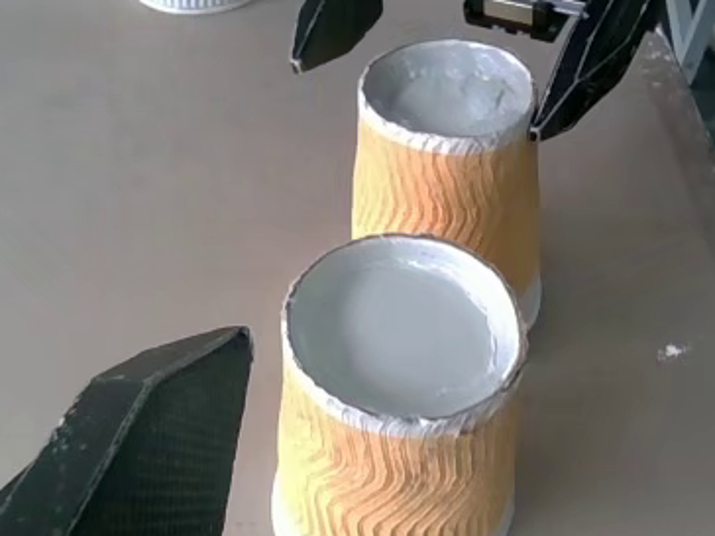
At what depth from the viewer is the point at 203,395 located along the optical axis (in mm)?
86

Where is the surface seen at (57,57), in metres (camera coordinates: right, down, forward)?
(-0.137, -0.097, 0.379)

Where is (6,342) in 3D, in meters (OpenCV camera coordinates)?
(-0.117, 0.026, 0.274)

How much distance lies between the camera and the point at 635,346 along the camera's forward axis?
26.7cm

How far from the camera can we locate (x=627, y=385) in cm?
25.6

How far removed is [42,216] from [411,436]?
0.209 metres

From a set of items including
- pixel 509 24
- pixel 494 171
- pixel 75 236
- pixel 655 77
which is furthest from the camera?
pixel 655 77

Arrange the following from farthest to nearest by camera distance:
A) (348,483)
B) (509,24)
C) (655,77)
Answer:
(655,77)
(509,24)
(348,483)

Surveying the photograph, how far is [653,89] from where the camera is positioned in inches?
14.43

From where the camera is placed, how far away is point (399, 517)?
181mm

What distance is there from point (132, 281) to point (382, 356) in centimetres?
15.0

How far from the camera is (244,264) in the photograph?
11.67 inches

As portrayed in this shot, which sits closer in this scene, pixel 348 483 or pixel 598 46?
pixel 348 483

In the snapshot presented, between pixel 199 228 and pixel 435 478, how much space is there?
0.169 metres

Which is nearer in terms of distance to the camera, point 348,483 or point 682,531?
point 348,483

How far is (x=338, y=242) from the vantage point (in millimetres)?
302

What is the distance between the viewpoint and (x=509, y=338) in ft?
0.551

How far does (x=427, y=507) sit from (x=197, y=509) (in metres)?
0.107

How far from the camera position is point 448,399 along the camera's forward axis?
16.0cm

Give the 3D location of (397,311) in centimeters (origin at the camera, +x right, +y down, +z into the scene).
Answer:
(0.9, 1.0, 17.7)

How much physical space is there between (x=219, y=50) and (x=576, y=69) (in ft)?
0.703

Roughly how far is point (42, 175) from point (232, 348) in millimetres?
261

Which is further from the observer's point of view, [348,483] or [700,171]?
[700,171]
